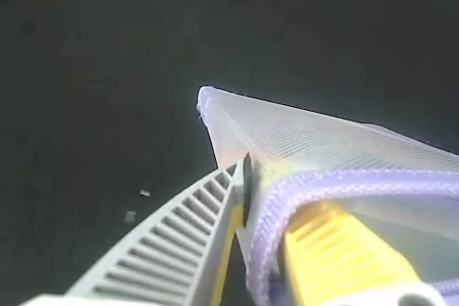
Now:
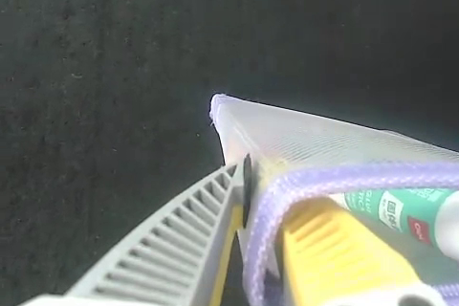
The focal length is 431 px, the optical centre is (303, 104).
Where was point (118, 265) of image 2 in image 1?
on the gripper
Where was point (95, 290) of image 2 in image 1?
on the gripper
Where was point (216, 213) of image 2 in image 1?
on the gripper
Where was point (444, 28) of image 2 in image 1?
out of view
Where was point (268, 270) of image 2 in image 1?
moved
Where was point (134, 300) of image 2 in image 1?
on the gripper
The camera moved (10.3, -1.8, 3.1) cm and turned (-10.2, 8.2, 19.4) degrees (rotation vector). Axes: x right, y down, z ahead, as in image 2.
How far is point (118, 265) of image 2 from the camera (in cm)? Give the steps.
In image 1: it moves with the camera, so can't triangulate
Depth by eye ≈ 8.8 cm
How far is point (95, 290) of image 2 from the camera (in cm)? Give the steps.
In image 1: it moves with the camera, so can't triangulate
Depth by eye ≈ 8.1 cm
